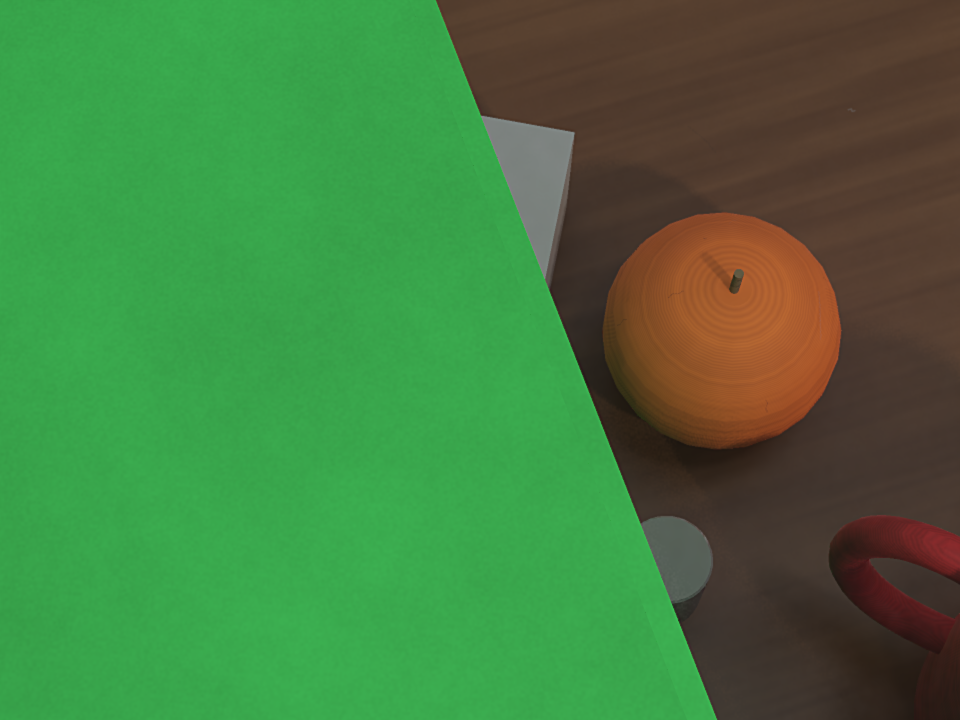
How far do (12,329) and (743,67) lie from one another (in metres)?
0.341

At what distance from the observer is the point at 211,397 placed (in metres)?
0.312

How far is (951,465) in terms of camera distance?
1.869 ft

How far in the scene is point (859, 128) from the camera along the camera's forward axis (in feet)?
1.986

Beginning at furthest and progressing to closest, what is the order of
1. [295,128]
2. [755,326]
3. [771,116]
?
1. [771,116]
2. [755,326]
3. [295,128]

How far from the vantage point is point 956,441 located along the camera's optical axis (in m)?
0.572

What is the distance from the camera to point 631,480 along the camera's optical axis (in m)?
0.567

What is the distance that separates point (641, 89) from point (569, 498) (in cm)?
32.0

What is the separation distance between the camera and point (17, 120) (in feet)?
1.077

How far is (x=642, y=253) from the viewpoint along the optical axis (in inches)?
21.34

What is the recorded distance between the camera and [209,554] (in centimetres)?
30.4

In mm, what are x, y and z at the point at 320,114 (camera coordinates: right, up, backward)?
(-25, 39, -329)

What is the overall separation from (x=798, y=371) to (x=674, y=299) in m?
0.036

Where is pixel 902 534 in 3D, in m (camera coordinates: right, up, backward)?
(0.097, -0.040, -0.479)

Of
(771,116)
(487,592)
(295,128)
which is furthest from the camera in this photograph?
(771,116)

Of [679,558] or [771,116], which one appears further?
[771,116]

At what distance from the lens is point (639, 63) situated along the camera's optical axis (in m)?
0.612

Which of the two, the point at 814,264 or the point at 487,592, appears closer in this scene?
the point at 487,592

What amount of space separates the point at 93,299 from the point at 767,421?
0.836 ft

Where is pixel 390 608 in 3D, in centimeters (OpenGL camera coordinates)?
(-1.3, -3.6, -30.1)

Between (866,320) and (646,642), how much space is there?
0.301 metres

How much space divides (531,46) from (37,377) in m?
0.326

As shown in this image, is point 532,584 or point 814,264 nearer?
point 532,584
